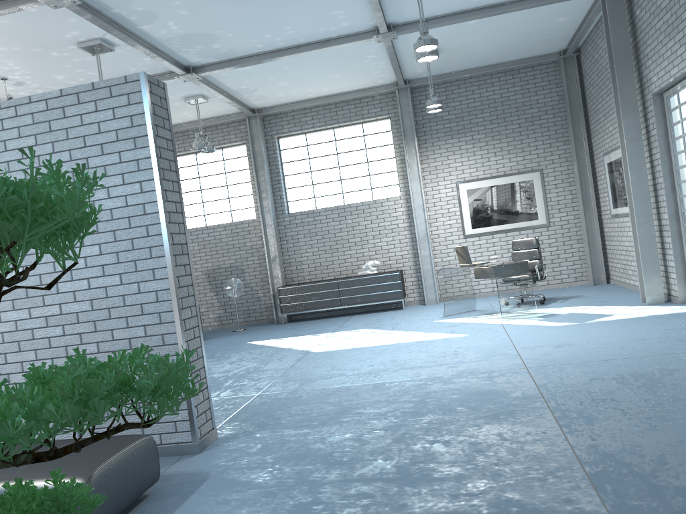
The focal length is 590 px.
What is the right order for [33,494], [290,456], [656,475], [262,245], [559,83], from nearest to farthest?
[33,494] < [656,475] < [290,456] < [559,83] < [262,245]

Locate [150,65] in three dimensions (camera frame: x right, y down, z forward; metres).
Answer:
(-2.59, -2.57, 7.99)

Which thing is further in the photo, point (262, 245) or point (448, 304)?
point (262, 245)

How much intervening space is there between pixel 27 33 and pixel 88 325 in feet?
13.8

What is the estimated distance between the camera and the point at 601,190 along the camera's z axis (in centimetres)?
977

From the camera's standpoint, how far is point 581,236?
1030 centimetres

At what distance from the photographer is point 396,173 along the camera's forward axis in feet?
36.2

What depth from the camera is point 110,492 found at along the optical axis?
2.84m

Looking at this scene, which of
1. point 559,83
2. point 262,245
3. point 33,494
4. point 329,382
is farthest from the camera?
point 262,245

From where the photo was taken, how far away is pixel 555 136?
10.3 m

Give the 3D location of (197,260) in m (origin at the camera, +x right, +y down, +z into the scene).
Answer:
(-2.83, 0.06, 11.58)

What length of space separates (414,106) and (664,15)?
4.93m

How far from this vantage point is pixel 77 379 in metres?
0.48

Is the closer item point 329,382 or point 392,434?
point 392,434

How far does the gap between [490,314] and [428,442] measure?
5.16 meters

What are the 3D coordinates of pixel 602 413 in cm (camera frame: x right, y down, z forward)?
(154, 93, 353)

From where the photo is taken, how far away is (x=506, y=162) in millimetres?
10473

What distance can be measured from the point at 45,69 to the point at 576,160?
8134 mm

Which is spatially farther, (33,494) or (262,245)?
(262,245)

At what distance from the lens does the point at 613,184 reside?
29.4ft

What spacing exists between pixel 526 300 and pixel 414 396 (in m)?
3.76

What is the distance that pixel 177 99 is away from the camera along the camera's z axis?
971 centimetres

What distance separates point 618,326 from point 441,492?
13.6 feet
